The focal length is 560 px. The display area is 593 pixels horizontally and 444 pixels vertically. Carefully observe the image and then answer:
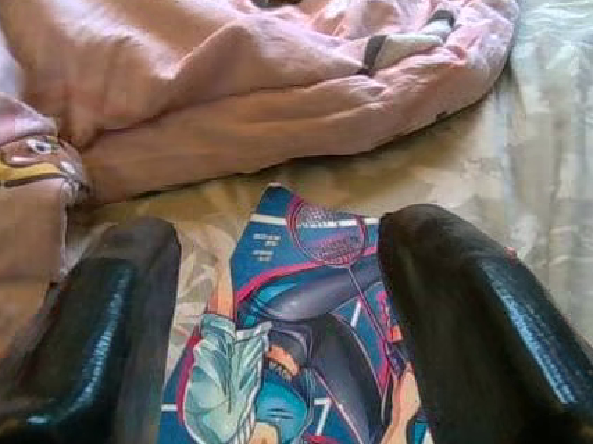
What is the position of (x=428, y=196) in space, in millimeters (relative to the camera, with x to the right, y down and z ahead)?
(79, -15, 341)

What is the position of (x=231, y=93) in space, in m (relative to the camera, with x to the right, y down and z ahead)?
(-0.040, -0.077, 0.336)

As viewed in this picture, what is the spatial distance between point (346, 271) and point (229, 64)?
0.139 metres

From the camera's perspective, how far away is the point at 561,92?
39.3 centimetres

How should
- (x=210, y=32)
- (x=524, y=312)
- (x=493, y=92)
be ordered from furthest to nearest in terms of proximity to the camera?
1. (x=493, y=92)
2. (x=210, y=32)
3. (x=524, y=312)

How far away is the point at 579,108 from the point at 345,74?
0.168 m

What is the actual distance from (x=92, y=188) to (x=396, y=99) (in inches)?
7.72

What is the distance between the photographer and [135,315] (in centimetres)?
6.5

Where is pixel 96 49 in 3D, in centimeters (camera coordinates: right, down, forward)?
(-11.9, -10.2, 32.7)

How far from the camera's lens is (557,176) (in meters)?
0.344

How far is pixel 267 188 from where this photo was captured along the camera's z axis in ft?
1.073

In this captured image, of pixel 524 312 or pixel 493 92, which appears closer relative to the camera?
pixel 524 312

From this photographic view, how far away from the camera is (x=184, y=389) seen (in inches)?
10.17

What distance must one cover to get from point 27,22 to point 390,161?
0.240m

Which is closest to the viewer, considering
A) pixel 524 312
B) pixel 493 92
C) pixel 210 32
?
pixel 524 312

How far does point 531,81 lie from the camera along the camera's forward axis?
1.319 feet

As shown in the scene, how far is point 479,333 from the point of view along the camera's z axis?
0.214ft

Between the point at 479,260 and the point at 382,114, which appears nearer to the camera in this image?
the point at 479,260

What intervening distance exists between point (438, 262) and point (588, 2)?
484mm

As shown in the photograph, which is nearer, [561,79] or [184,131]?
[184,131]

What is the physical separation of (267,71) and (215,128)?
46 mm

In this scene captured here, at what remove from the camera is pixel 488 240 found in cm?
7.7

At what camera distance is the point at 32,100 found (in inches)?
12.95
